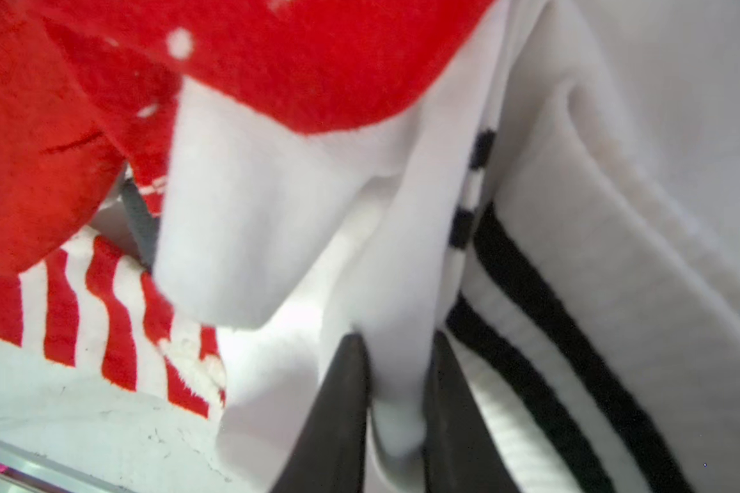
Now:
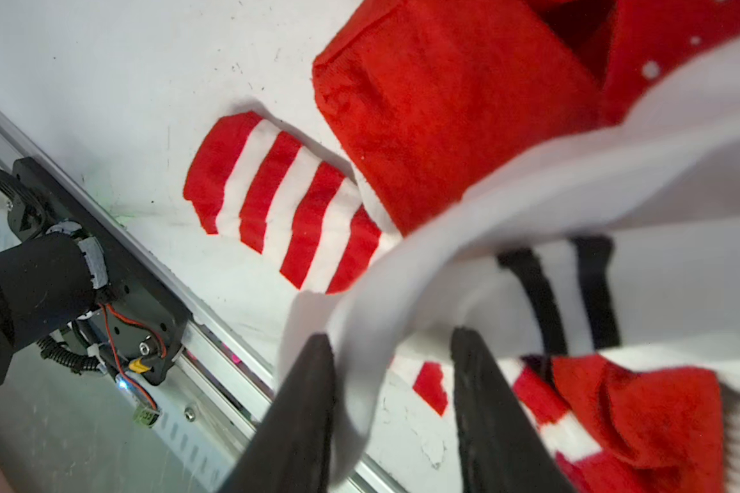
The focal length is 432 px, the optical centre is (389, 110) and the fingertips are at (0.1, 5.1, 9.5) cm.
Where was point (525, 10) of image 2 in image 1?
out of view
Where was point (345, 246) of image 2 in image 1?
[45, 270]
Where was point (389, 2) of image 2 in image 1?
out of view
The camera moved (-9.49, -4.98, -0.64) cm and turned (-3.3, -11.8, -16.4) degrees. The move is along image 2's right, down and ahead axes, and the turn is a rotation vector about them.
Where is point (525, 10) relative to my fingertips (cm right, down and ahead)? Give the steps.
In image 1: out of view, so can't triangulate
Depth by eye ≈ 13.4 cm
Right of the camera ≈ 4.2 cm
Down from the camera ≈ -2.9 cm
From the fingertips = (right, down, depth) − fingertips = (4.2, -2.9, 13.4) − (0.1, 5.1, 9.5) = (4.1, -8.0, 3.9) cm
Is that point where the fingertips would close? no
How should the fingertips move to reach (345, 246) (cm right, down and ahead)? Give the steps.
In image 1: (45, 270)
Lens distortion: small
With the camera's turn undone = (45, 270) rotated by (3.3, 11.8, 16.4) degrees = (152, 147)
Parallax in x = 152 − 345 = -193 px
Pixels from centre = 152 − 389 = -237 px
Depth = (focal length × move right − pixels from centre × move ahead) / parallax = (432 × (-9.49) − (-237) × (-0.64)) / (-193) = (-4099.68 − 151.68) / (-193) = -4251.36 / (-193) = 22.0 cm
Right of the camera ≈ -2.2 cm
Down from the camera ≈ 6.5 cm
From the fingertips = (right, down, depth) − fingertips = (-2.2, 6.5, 22.0) − (0.1, 5.1, 9.5) = (-2.3, 1.4, 12.5) cm
Is that point where the fingertips would close? no
